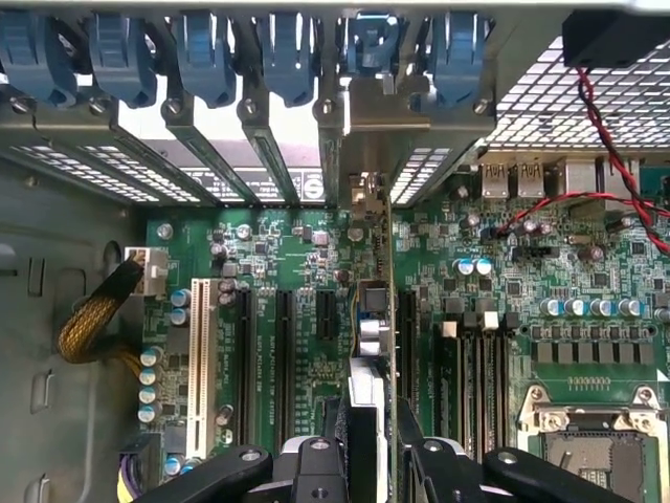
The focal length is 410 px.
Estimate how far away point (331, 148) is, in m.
0.125
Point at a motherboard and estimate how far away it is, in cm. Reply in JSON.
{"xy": [586, 263], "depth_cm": 21.6}
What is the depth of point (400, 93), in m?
0.108
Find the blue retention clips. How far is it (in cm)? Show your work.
Pixel: (204, 53)
Endpoints: (178, 63), (230, 55)
Apparent size = sqrt((230 - 178)^2 + (63 - 55)^2) = 53 px
Real size ≈ 1.2 cm
Depth = focal length * real size / apparent size = 410 * 1.2 / 53 = 9.3 cm
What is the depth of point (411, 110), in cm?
10.9
